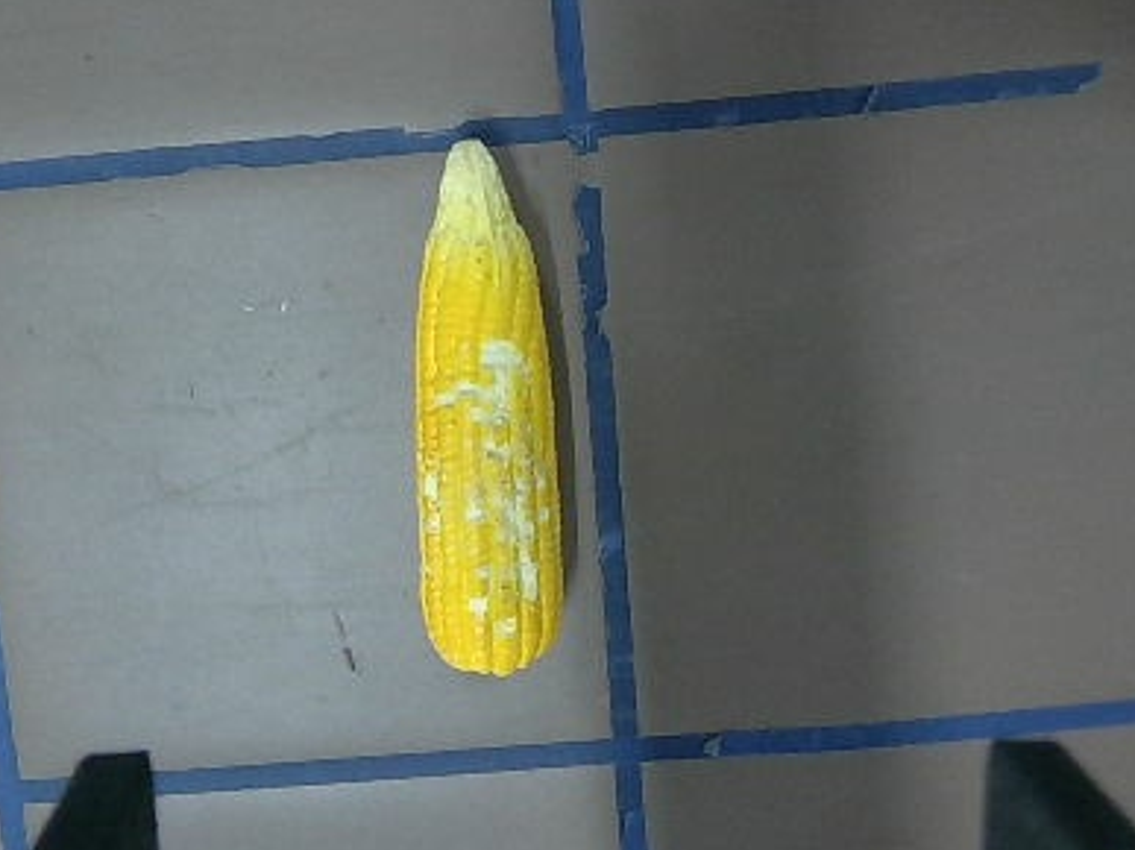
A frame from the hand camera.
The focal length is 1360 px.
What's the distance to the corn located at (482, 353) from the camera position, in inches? 17.5 in
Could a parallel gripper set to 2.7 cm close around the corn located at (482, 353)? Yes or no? no
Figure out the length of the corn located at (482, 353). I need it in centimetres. 18.0 cm
